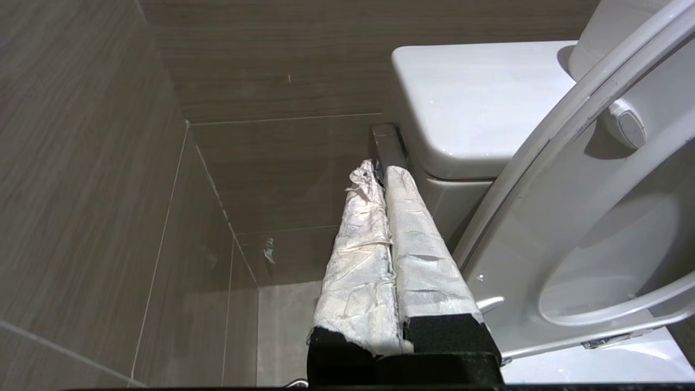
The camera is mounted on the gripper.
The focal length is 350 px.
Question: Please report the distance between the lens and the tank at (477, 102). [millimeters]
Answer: 305 mm

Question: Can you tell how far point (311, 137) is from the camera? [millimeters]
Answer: 586 mm

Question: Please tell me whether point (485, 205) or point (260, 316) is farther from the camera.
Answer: point (260, 316)

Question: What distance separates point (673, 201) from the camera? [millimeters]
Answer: 369 mm

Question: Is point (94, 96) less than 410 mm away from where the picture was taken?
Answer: yep

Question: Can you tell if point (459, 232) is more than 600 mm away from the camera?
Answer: nope

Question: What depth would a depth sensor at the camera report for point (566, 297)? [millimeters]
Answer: 437 mm

